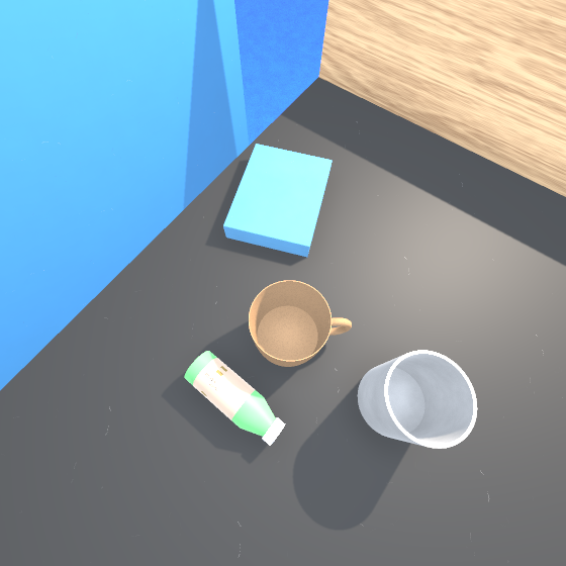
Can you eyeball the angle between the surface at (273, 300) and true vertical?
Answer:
4 degrees
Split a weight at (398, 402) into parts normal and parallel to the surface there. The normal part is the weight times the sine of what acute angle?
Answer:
90 degrees
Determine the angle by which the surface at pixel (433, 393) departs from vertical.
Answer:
0 degrees
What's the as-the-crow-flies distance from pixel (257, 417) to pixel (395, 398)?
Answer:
18.8 centimeters
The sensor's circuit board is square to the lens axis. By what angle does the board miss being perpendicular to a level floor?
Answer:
68 degrees
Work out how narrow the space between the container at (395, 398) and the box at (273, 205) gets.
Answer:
19.3 centimeters
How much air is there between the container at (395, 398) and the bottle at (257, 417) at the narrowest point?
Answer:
10.1 centimeters
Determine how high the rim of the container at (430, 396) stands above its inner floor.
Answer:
10.9 centimeters
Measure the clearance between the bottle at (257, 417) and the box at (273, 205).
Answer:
18.3 centimeters
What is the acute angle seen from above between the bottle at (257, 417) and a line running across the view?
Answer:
38 degrees
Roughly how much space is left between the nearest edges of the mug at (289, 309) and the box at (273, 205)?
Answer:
8.2 centimeters
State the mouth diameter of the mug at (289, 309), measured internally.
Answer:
9.7 centimeters
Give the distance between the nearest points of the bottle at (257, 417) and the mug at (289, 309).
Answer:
3.9 centimeters
